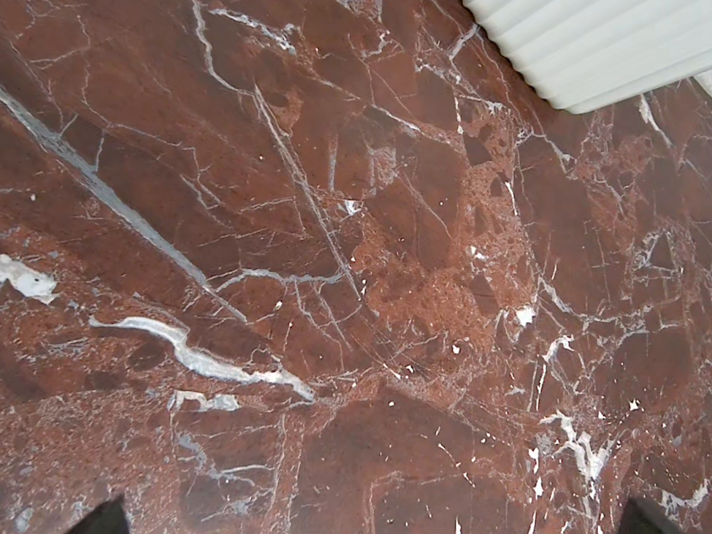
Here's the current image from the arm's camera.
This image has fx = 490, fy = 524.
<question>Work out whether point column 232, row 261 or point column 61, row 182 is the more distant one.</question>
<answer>Point column 232, row 261</answer>
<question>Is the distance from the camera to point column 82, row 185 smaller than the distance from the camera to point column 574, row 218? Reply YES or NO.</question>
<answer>YES</answer>
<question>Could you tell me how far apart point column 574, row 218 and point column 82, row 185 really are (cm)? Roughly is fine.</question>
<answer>39 centimetres</answer>
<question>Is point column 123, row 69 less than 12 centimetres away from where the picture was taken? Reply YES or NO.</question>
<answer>NO</answer>
